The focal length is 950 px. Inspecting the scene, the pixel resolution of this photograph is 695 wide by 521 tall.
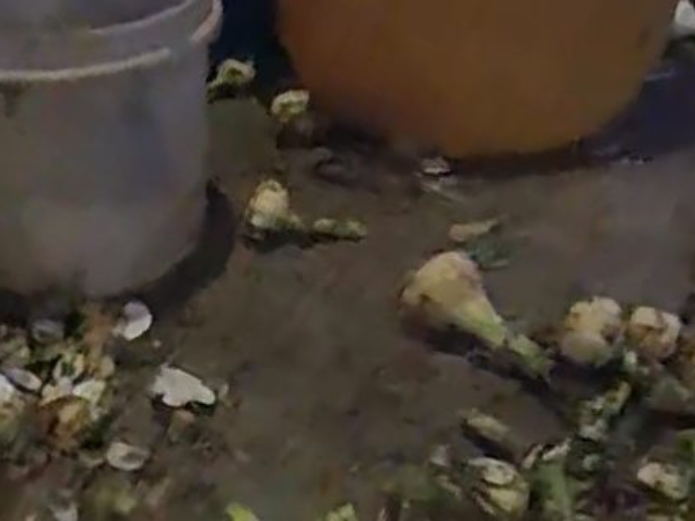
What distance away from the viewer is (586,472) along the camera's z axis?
554 millimetres

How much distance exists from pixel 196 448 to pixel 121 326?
144 millimetres

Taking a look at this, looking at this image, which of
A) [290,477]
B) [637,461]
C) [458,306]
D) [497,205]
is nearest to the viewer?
[637,461]

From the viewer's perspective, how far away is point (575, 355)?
699 millimetres

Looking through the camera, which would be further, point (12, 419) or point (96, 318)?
point (96, 318)

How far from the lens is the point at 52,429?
654 millimetres

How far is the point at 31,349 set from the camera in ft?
2.346

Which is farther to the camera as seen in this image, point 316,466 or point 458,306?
point 458,306

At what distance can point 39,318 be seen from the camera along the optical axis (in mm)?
754

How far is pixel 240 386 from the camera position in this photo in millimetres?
699

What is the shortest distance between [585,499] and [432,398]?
165 millimetres

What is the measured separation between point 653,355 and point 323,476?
25.1cm

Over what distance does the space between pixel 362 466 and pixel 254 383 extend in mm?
111

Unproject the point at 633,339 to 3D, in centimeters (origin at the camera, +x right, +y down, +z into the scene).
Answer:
(20.8, 5.7, 69.0)

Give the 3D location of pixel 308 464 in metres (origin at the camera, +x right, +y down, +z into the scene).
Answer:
(-0.027, 0.139, 0.649)

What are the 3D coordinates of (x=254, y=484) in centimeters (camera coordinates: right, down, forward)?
(-6.2, 15.0, 63.8)

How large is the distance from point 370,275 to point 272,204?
111mm

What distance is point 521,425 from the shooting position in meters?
0.663

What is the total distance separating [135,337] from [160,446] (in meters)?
0.122

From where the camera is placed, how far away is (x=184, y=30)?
26.82 inches

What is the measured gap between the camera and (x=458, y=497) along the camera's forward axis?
1.834 ft

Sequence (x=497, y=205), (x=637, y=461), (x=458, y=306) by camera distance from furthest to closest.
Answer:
(x=497, y=205) > (x=458, y=306) > (x=637, y=461)

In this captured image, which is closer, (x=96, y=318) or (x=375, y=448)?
(x=375, y=448)
